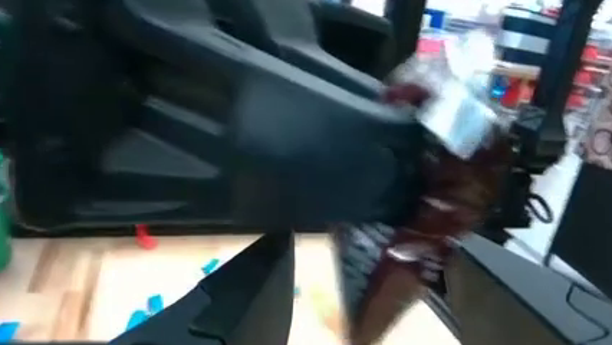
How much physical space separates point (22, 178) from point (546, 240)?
2.767m

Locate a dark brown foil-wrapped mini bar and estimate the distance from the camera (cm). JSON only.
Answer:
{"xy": [431, 213], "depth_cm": 7.0}

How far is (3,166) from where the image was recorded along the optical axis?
1.270ft

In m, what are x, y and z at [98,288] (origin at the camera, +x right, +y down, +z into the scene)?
(-0.183, 0.102, 0.419)

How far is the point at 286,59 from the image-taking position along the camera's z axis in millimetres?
99

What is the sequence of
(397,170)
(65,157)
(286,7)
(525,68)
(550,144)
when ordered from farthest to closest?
(525,68)
(550,144)
(286,7)
(65,157)
(397,170)

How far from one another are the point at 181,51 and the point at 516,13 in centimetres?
213.9

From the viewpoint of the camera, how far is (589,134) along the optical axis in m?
2.186

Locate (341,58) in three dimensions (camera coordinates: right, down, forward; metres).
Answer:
(0.014, -0.044, 0.176)

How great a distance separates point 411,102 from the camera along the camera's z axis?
2.88 inches

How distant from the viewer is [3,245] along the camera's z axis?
406 millimetres

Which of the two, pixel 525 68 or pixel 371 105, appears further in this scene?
pixel 525 68

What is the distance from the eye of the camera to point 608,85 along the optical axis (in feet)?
6.907

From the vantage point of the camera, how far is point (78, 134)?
0.088m

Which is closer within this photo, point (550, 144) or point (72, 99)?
point (72, 99)

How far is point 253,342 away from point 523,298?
0.041 metres

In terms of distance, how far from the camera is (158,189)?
87 millimetres
